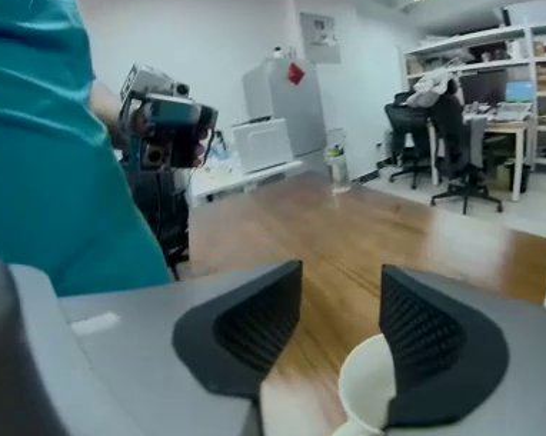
the point at [438, 180] distance from viewpoint: 195.4 cm
depth at the point at [207, 332]: 6.9 cm
distance camera to the point at [438, 310]: 6.1 cm
